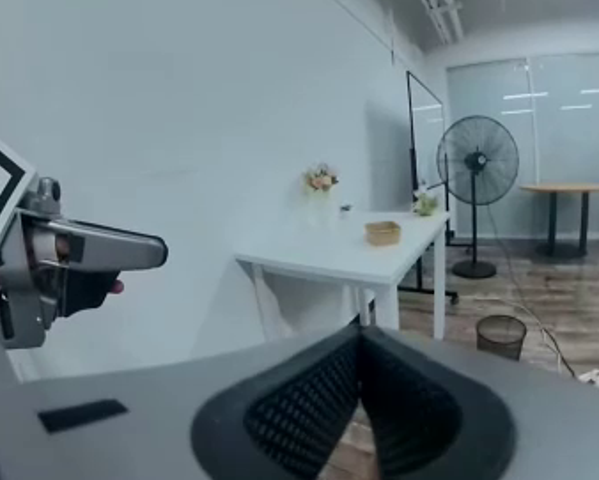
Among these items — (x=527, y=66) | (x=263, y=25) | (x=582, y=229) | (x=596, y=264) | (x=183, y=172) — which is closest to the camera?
(x=183, y=172)

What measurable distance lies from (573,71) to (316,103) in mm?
3404

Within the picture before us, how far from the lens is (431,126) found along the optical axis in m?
2.020

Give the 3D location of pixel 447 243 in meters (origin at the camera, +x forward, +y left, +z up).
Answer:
(2.803, -1.701, -0.084)

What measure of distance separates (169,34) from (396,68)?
2158 millimetres

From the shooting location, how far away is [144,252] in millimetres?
229

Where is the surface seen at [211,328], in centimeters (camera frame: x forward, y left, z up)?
(97.7, 31.9, -31.8)

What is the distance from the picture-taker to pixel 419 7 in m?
2.514

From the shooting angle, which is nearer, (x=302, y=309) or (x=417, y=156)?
(x=302, y=309)

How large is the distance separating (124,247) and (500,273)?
2.633 metres

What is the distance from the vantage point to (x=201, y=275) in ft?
3.081

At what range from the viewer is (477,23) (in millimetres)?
2271

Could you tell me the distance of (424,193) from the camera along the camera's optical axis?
1239 millimetres

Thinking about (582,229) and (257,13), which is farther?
(582,229)

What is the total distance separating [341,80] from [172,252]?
133.3cm

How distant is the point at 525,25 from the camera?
6.189 ft

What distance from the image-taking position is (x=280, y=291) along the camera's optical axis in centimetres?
122.0

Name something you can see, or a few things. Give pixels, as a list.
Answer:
- bin [504, 335]
